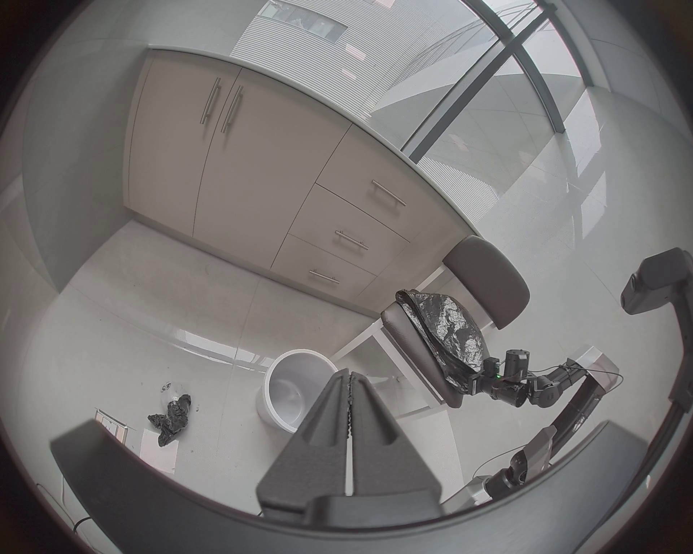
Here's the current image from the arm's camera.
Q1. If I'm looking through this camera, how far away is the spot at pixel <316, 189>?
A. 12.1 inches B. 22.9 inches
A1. B

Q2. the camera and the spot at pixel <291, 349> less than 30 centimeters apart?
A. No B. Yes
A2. A

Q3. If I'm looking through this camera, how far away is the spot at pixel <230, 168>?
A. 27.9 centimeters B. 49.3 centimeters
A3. B

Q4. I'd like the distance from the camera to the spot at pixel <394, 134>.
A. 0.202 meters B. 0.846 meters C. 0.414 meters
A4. B

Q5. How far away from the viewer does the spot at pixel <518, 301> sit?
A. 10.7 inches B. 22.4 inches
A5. B

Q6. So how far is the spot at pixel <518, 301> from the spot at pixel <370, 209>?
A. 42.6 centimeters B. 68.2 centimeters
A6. B

